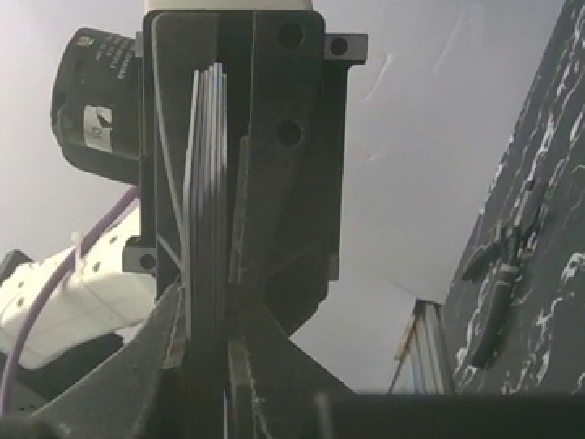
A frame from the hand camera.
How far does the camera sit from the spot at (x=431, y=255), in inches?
34.8
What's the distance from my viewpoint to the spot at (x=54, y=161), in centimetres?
86.1
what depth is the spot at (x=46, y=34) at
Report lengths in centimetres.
79.6
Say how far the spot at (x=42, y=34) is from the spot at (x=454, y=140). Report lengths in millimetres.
492
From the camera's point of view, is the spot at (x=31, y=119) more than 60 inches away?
No
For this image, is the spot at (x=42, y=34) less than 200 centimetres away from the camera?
Yes
